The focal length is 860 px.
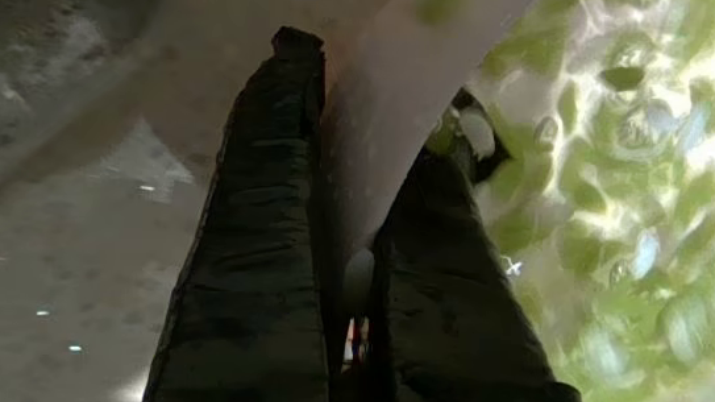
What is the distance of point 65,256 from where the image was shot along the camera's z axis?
16.2 cm

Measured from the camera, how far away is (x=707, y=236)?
17.9cm

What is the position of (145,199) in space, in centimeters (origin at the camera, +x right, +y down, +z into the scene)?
(-4.2, 0.0, 16.4)

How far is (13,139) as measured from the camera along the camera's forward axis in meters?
0.147

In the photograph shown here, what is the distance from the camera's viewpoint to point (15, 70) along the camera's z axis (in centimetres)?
14.2

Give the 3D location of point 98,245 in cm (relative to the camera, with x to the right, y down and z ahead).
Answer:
(-5.1, 0.9, 16.4)

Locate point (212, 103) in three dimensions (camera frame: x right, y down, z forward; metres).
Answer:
(-0.028, -0.019, 0.162)

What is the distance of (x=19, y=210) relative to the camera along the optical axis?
15.3cm

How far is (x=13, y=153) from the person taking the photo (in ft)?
0.486

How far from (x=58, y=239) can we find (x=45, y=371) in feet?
0.099

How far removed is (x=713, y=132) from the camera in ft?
0.565

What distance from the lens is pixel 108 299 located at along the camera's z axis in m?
0.170

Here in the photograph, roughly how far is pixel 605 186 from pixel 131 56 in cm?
9.1

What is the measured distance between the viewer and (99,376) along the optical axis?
17.7 cm
